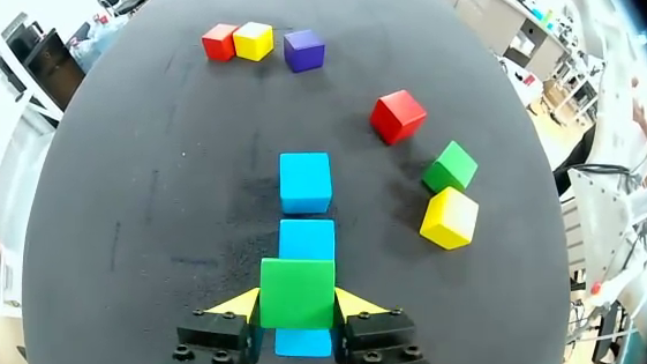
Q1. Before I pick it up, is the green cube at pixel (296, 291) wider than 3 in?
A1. No

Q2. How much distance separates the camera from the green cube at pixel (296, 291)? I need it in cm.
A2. Maybe 9.2 cm.

